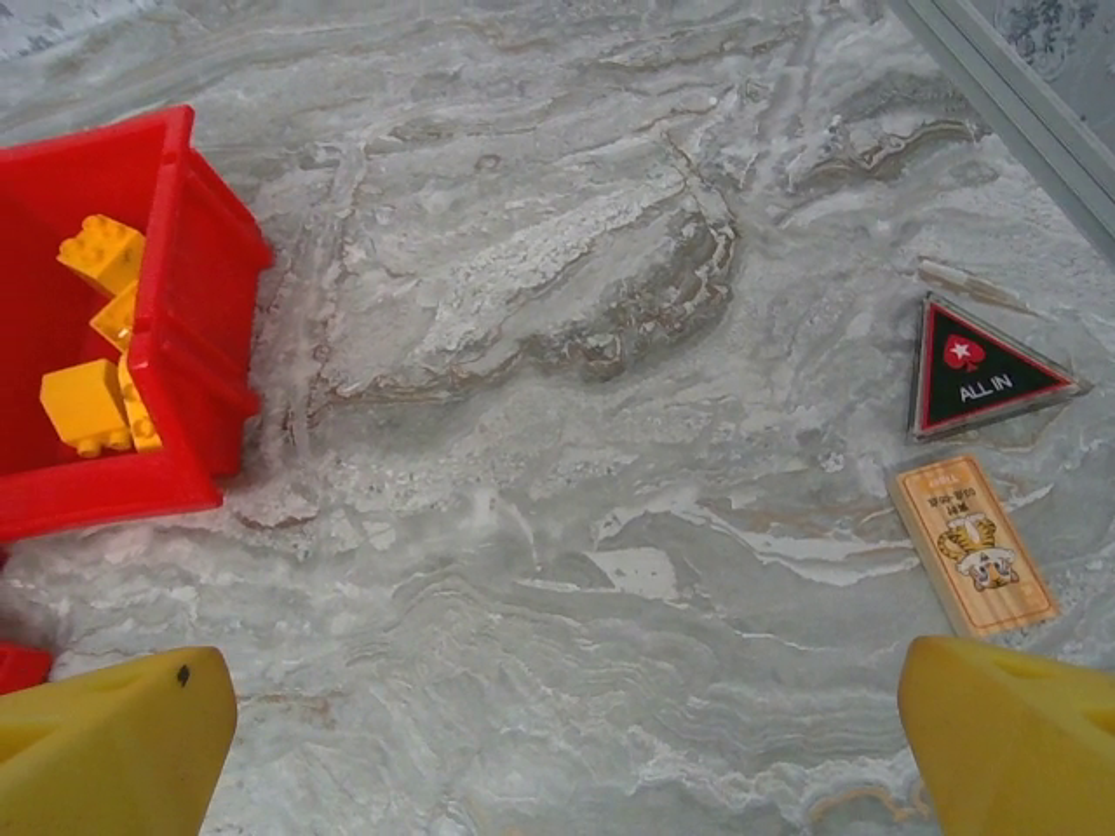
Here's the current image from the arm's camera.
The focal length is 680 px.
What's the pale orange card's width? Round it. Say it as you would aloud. Three centimetres
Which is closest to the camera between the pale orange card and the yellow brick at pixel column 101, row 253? The pale orange card
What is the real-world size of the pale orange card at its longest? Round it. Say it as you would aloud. Six centimetres
